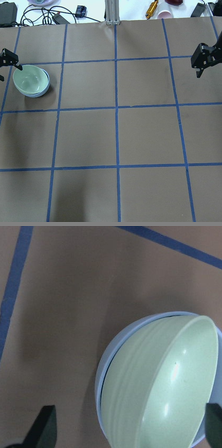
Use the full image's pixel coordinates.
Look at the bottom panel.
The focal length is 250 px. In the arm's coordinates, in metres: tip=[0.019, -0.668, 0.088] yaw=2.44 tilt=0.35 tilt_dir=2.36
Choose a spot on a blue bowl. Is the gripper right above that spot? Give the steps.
Blue bowl: at (109, 362)
Spot straight below the gripper: (128, 410)
Error right in the picture ≈ -0.001 m
Error up in the picture ≈ 0.021 m
Picture right, in the arm's axes = (cos(yaw), sin(yaw)) = (cos(2.44), sin(2.44)) = (-0.764, 0.645)
Picture up, in the arm's axes = (-sin(yaw), cos(yaw)) = (-0.645, -0.764)
Move = error right × picture right + error up × picture up = -0.001 × (-0.764, 0.645) + 0.021 × (-0.645, -0.764) = (-0.013, -0.017) m
New position = tip + move = (0.019, -0.668) + (-0.013, -0.017) = (0.006, -0.685) m
Distance to move = √((-0.013)² + (-0.017)²) = 0.021 m
Lined up (within 0.02 m)? 0.021 ≥ 0.02, so no
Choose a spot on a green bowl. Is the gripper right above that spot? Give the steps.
Green bowl: at (166, 385)
Spot straight below the gripper: (128, 410)
Error right in the picture ≈ 0.073 m
Error up in the picture ≈ -0.022 m (measured in the arm's xy plane; from this camera angle, the point appears above the landing spot)
Picture right, in the arm's axes = (cos(yaw), sin(yaw)) = (cos(2.44), sin(2.44)) = (-0.764, 0.645)
Picture up, in the arm's axes = (-sin(yaw), cos(yaw)) = (-0.645, -0.764)
Move = error right × picture right + error up × picture up = 0.073 × (-0.764, 0.645) + (-0.022) × (-0.645, -0.764) = (-0.042, 0.064) m
New position = tip + move = (0.019, -0.668) + (-0.042, 0.064) = (-0.023, -0.604) m
Distance to move = √((-0.042)² + 0.064²) = 0.077 m
Lined up (within 0.02 m)? 0.077 ≥ 0.02, so no
